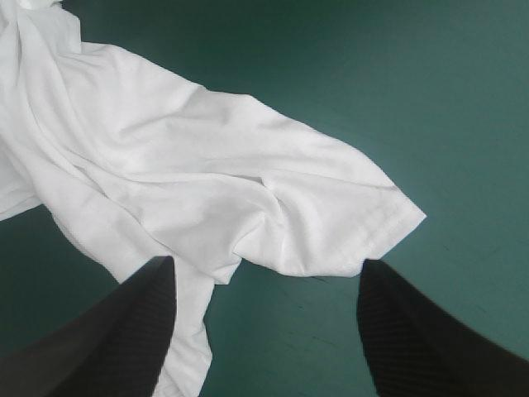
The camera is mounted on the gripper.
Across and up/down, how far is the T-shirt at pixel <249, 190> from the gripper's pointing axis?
Left 13 mm and down 48 mm
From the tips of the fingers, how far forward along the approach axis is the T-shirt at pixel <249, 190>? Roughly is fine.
Around 193 mm
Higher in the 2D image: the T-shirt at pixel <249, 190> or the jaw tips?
The T-shirt at pixel <249, 190>
